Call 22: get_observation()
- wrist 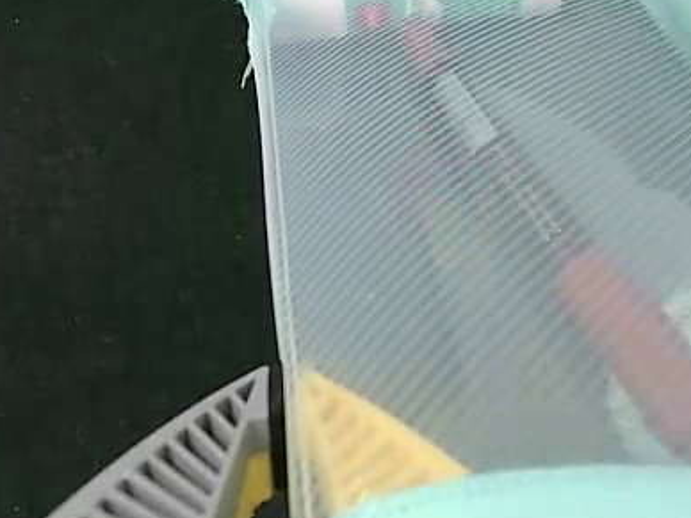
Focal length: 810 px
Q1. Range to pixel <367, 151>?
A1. Approx. 189 mm

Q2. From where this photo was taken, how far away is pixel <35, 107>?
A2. Approx. 215 mm

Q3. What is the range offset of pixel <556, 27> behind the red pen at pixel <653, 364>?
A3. Approx. 40 mm

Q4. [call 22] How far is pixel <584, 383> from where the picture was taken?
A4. Approx. 170 mm

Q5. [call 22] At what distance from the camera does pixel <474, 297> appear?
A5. Approx. 174 mm

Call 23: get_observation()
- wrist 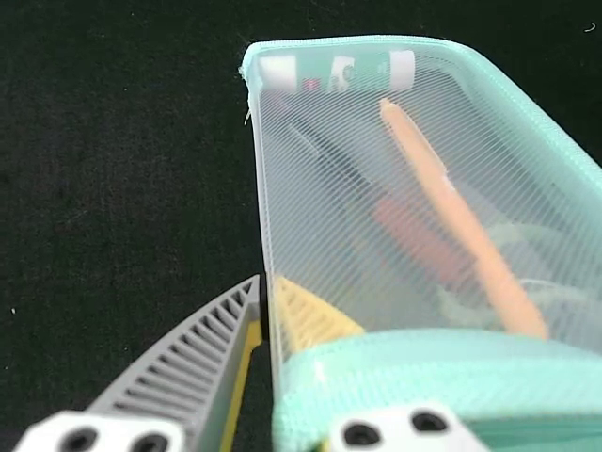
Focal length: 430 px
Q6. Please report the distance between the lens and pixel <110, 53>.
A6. Approx. 209 mm

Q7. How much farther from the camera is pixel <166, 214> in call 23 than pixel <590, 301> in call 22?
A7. 29 mm

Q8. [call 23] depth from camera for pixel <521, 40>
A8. Approx. 209 mm

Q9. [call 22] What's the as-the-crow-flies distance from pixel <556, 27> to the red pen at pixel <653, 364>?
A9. Approx. 92 mm

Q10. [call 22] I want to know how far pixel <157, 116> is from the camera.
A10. Approx. 216 mm

